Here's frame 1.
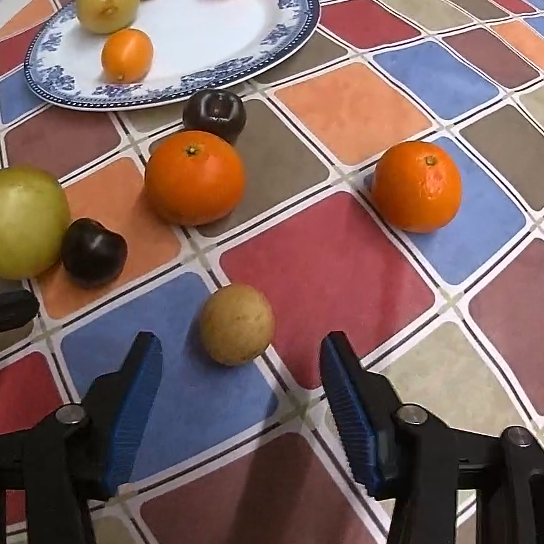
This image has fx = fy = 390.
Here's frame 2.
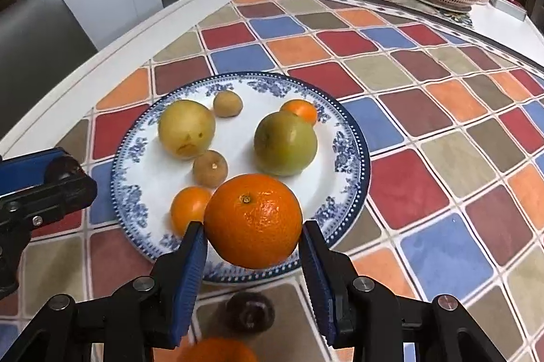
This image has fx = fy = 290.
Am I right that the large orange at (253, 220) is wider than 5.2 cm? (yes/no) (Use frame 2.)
No.
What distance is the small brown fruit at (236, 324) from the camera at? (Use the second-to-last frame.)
I'd estimate 12.3 cm.
